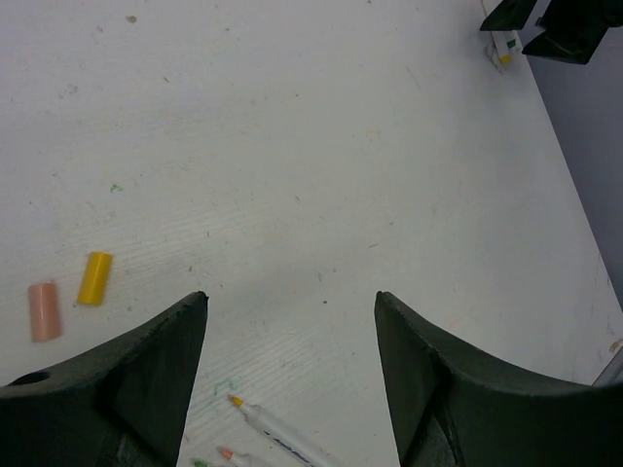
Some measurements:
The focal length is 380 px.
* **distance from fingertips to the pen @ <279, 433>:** 16 cm
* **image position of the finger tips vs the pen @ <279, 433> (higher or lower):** higher
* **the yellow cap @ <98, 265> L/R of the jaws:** left
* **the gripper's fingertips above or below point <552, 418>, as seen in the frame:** above
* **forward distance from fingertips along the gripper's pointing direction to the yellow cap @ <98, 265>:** 6 cm
